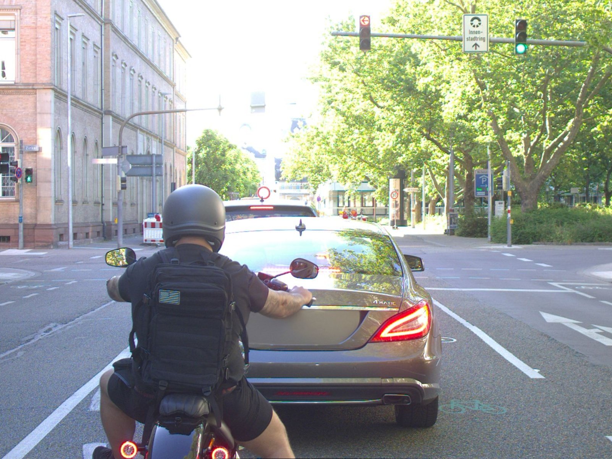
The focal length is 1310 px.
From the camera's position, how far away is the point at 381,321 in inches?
314

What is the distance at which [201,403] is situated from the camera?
4.94 m

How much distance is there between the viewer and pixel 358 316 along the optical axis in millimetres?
7957

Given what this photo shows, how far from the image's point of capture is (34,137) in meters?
48.3

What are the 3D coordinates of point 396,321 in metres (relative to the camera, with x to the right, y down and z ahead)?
(0.55, 0.56, 7.99)

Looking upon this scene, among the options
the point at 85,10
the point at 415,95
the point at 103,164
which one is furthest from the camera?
the point at 415,95

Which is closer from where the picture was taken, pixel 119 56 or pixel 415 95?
pixel 119 56

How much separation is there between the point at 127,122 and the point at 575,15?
908 inches

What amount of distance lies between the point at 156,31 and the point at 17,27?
26765 millimetres

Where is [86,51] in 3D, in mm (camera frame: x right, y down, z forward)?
(-9017, -7267, 53828)

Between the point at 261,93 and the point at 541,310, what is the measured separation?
1283 inches

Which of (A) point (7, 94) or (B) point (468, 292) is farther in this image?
(A) point (7, 94)

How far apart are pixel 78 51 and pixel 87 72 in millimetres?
2403

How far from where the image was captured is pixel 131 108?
6404cm

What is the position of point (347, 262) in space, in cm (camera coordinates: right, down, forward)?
(28, 22, 879)

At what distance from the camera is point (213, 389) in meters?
4.89

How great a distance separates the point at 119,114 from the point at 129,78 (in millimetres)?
3661

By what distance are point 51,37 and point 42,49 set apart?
0.57 meters

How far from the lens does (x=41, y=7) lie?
48.3 metres

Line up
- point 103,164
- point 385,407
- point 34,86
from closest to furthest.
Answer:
point 385,407, point 34,86, point 103,164

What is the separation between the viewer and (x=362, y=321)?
8010 millimetres

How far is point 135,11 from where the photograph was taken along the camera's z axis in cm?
6651

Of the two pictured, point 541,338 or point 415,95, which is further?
point 415,95
